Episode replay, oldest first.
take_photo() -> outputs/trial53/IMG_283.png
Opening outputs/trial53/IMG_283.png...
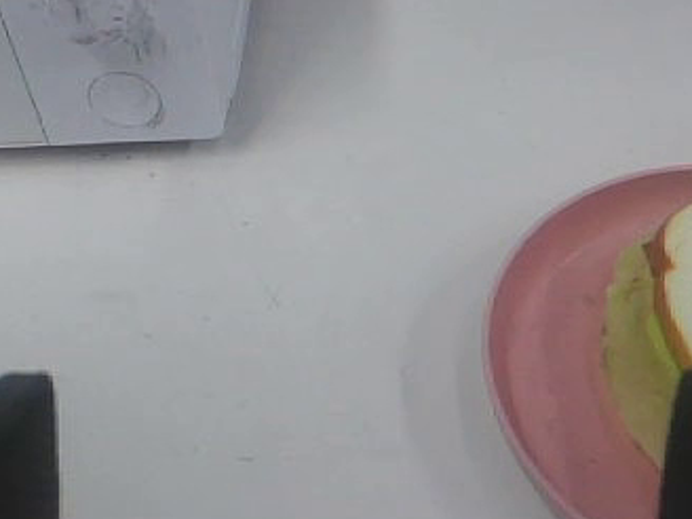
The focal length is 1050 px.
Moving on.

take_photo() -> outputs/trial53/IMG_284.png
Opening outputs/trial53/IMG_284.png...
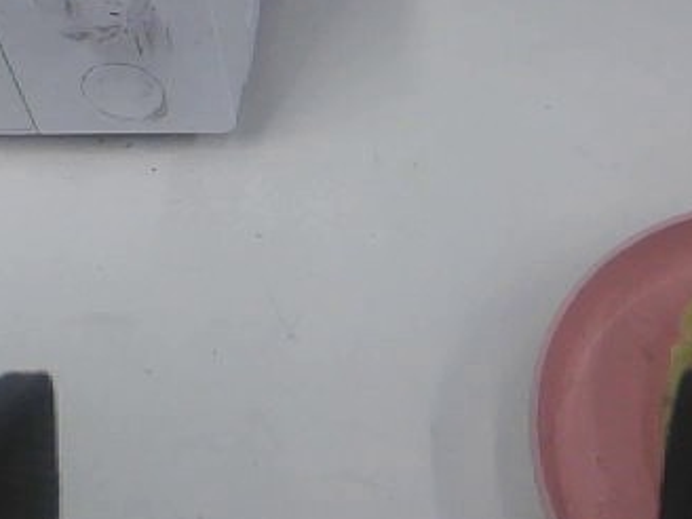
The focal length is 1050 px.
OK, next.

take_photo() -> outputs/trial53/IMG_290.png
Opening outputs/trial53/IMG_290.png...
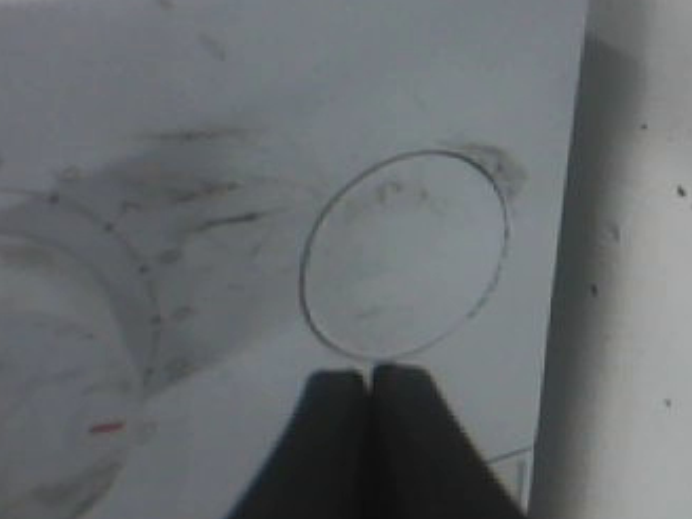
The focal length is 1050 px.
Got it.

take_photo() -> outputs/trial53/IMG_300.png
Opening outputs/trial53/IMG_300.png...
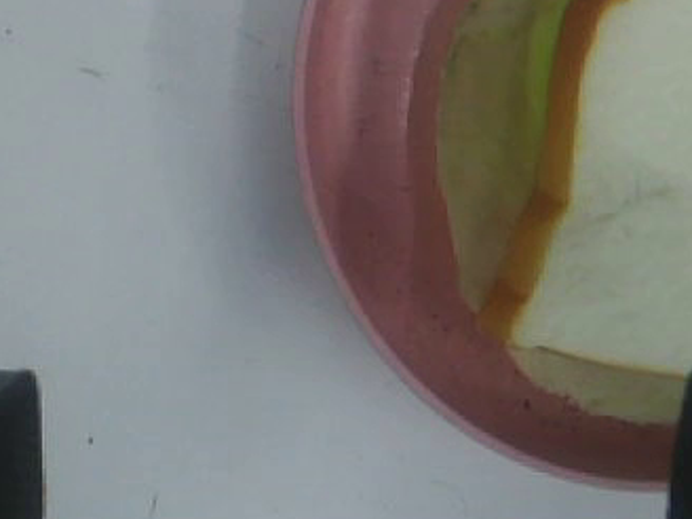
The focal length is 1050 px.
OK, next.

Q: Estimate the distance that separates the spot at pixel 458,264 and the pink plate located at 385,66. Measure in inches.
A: about 2.3 in
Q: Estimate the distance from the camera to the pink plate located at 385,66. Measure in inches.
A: about 11.4 in
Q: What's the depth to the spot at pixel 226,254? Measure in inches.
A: about 11.4 in
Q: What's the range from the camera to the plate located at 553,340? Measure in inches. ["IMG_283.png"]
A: about 17.9 in
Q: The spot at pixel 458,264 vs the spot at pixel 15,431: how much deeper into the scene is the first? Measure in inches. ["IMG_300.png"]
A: about 7.1 in
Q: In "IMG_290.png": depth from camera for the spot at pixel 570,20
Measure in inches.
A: about 6.1 in
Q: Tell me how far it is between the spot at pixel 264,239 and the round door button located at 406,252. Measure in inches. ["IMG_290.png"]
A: about 0.9 in
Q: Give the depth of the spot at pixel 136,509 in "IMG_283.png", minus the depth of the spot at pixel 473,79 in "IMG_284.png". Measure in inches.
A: -3.3 in
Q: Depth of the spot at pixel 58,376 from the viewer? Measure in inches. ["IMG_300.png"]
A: about 11.1 in
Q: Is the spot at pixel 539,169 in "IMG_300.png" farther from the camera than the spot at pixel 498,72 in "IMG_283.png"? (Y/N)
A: N
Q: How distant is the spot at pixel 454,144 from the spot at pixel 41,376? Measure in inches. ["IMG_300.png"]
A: about 4.9 in
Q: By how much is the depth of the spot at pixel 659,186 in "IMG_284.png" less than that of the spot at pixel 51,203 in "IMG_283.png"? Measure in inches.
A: 3.1 in
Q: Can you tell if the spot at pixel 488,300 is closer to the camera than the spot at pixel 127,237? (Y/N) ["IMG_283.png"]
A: Y
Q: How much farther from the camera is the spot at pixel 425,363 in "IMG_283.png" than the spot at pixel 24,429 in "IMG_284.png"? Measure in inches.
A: 13.8 in
